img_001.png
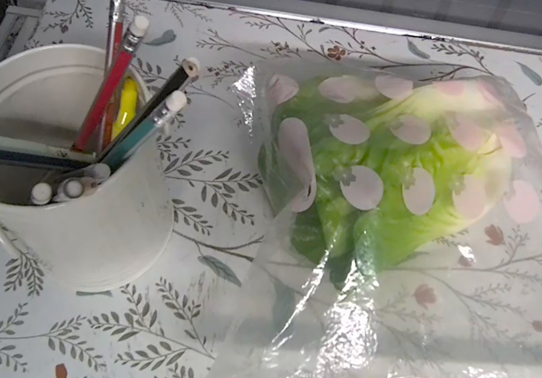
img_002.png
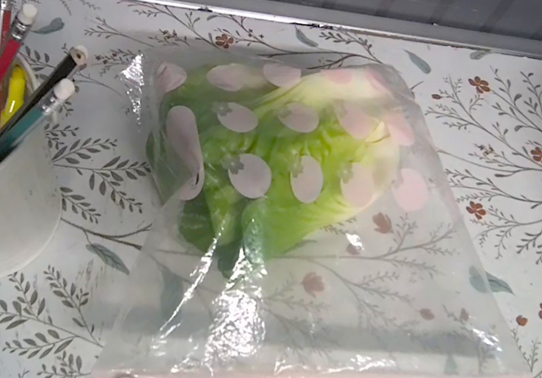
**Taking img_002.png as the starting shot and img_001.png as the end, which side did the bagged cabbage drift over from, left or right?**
left

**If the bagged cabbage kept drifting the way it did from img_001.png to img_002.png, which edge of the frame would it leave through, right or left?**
left

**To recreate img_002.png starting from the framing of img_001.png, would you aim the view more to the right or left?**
right

